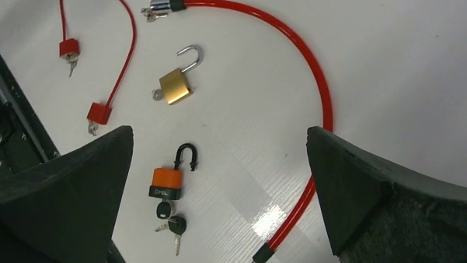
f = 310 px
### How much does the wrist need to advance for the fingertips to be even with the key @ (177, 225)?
5.5 cm

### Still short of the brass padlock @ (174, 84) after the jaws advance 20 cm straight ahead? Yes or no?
yes

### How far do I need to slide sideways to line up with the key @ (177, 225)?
6.2 cm left

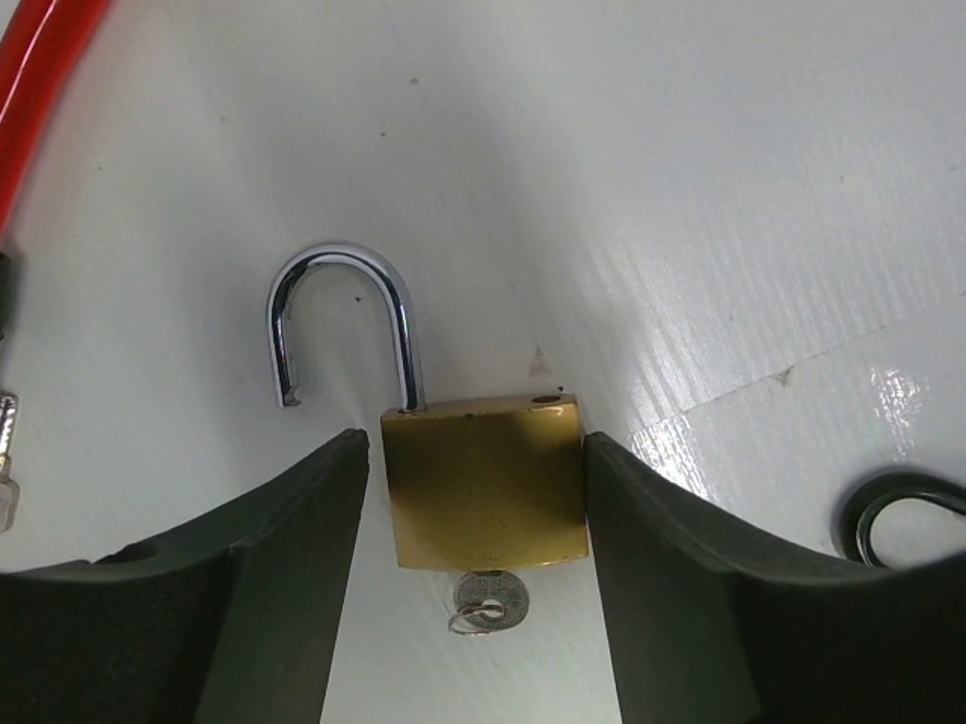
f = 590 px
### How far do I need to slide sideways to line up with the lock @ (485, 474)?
0.4 cm right

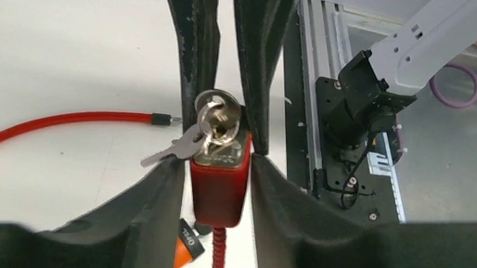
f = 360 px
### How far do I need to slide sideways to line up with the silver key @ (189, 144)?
0.7 cm left

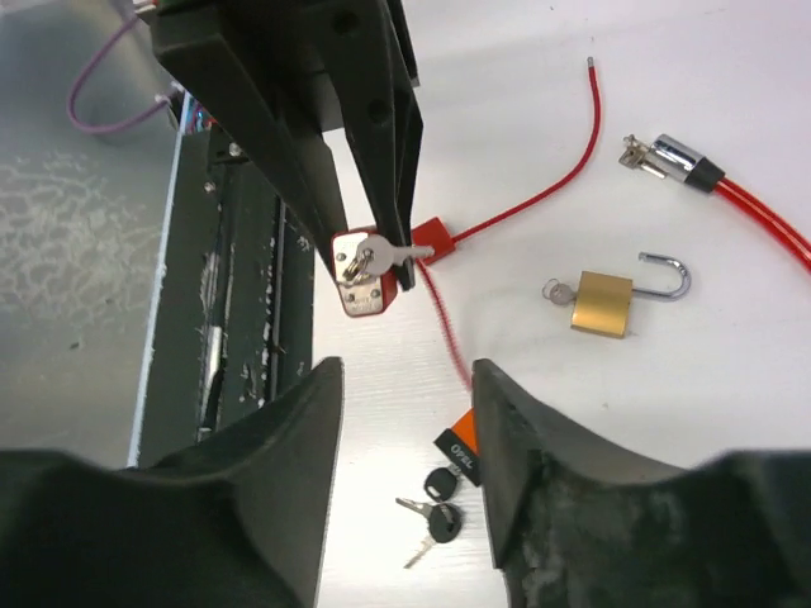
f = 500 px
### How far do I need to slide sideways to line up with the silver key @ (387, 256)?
0.8 cm left

